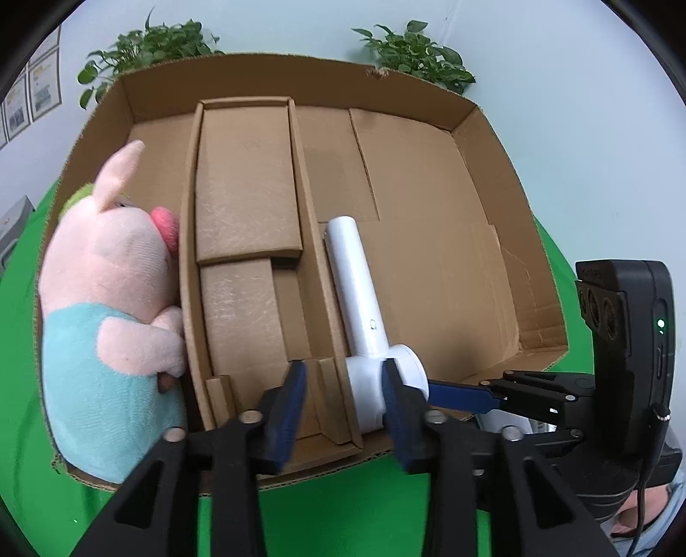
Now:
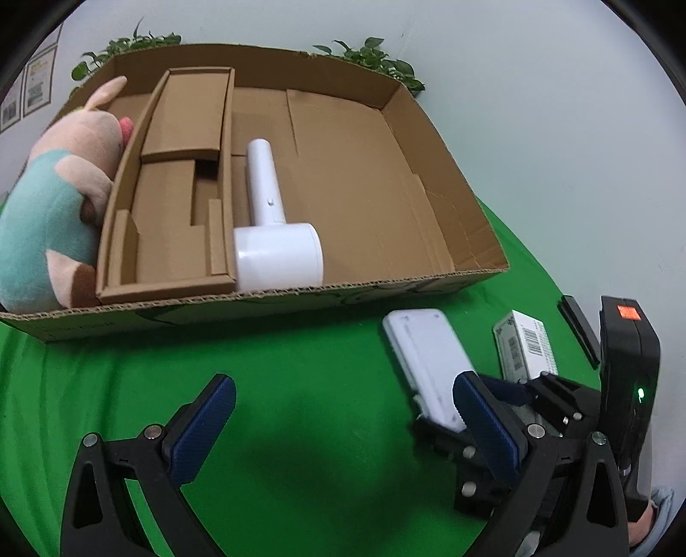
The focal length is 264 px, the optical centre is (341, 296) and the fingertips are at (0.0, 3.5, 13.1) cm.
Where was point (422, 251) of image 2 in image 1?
[494, 325]
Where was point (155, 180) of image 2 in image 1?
[224, 294]
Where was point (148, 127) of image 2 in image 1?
[195, 210]
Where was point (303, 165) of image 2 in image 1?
[383, 229]
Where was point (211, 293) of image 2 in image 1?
[340, 465]
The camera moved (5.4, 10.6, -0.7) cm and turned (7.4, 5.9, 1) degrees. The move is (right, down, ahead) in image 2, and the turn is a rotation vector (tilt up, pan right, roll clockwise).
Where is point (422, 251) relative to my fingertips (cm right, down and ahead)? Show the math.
Same point in image 1: (494, 325)
Lens distortion: significant, but it mostly cancels in the depth
With the camera's turn undone = (494, 325) rotated by (-7.4, -5.9, -1) degrees = (463, 355)
Disparity in y = 355 − 251 = 104 px
Pixels from centre = 355 − 296 = 59 px
Depth = (focal length × move down − pixels from centre × move ahead) / disparity = (264 × 10.6 − 59 × (-0.7)) / 104 = (2798.4 − (-41.3)) / 104 = 2839.7 / 104 = 27.3 cm
Right of the camera ≈ 8.8 cm
Down from the camera ≈ -4.9 cm
Offset = (right, down, depth) − fingertips = (8.8, -4.9, 27.3) − (0.0, 3.5, 13.1) = (8.8, -8.4, 14.2) cm
Between the fingers? no
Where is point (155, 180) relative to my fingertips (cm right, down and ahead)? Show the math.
Same point in image 1: (224, 294)
Lens distortion: too large to triangulate
Estimated depth ≈ 14.3 cm
Right of the camera ≈ -13.6 cm
Down from the camera ≈ -8.5 cm
Offset = (right, down, depth) − fingertips = (-13.6, -8.5, 14.3) − (0.0, 3.5, 13.1) = (-13.6, -12.0, 1.2) cm
Between the fingers? no
